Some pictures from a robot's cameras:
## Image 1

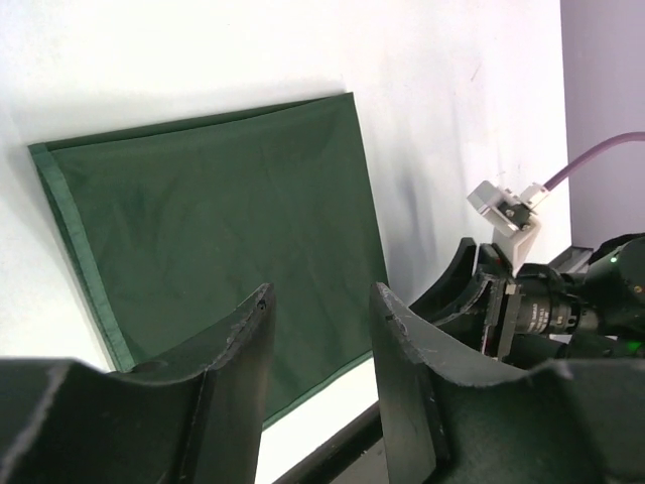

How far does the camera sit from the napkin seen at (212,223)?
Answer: ~28.1 centimeters
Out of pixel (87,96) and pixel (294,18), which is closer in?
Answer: Pixel (87,96)
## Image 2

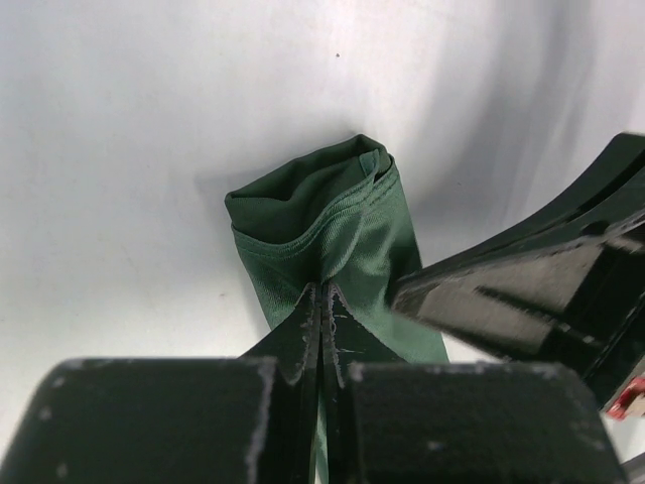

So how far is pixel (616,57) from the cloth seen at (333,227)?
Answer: ~21.9 centimeters
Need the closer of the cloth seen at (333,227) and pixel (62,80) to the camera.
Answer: Pixel (62,80)
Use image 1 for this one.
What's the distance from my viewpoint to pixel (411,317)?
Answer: ~10.9 centimeters
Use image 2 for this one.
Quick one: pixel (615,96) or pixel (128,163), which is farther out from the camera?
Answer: Pixel (615,96)
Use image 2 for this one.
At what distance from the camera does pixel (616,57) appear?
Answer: ~22.8 centimeters
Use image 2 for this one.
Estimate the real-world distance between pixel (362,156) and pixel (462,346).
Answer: ~15.5 centimeters
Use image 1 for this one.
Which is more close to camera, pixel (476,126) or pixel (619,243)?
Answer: Pixel (619,243)
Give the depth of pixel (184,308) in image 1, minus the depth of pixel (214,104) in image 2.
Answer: 14.5 centimeters
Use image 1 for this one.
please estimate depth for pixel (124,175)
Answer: ~24.0 centimeters
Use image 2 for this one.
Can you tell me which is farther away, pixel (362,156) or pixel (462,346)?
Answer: Pixel (462,346)
